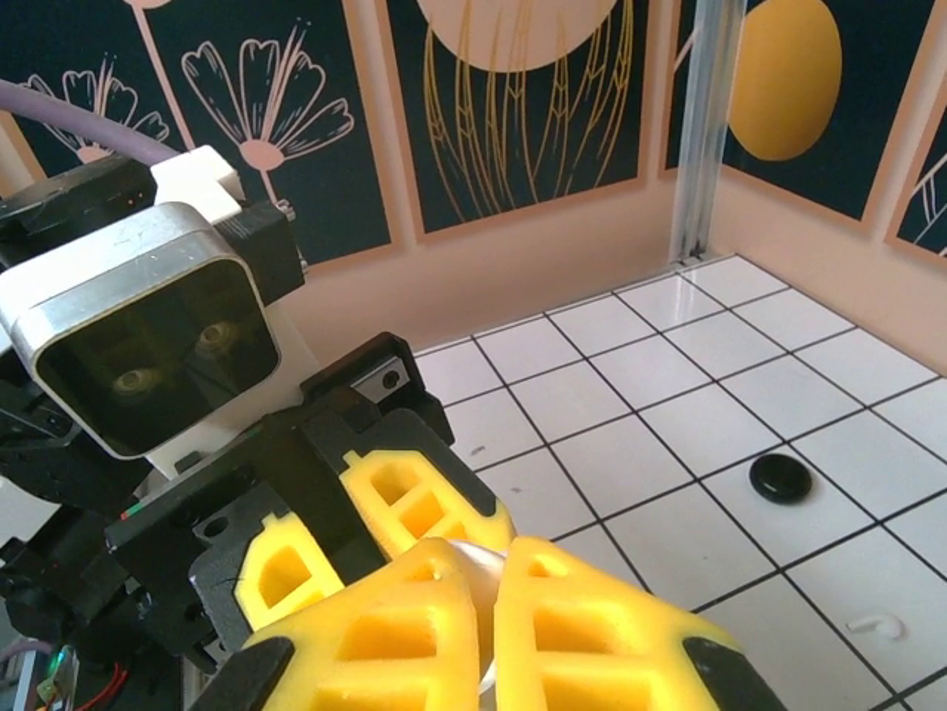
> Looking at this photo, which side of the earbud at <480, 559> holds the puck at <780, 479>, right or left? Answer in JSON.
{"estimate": "right"}
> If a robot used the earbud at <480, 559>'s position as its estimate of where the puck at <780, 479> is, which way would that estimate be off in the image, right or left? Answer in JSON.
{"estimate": "left"}
